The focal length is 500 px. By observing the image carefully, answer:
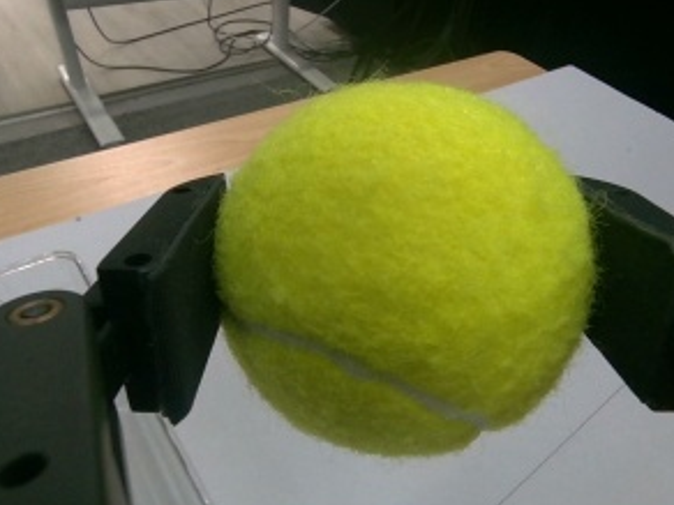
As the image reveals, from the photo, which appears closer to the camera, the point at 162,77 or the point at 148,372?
the point at 148,372

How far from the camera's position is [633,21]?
108.8cm

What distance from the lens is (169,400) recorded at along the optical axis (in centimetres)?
8.4

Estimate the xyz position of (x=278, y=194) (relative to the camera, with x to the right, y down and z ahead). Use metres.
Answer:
(-0.010, -0.010, 0.085)

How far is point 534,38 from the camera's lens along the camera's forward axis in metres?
1.42

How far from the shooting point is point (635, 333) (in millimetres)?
85

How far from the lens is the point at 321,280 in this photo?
0.08 metres

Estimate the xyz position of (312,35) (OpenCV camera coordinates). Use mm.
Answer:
(-109, -994, 2298)

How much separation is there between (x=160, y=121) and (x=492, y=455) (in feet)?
5.55

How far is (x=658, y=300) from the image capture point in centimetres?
7.9

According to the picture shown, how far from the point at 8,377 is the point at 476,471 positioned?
23.8cm

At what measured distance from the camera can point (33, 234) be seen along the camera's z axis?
342 millimetres

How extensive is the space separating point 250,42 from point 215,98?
18.96 inches

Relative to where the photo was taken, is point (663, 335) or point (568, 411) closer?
point (663, 335)

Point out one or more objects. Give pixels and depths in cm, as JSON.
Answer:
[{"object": "yellow tennis ball", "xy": [405, 254], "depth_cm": 7.6}]

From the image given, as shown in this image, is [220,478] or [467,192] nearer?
[467,192]

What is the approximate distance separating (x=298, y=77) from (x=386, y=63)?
37.1 cm

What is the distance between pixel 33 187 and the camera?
15.95 inches
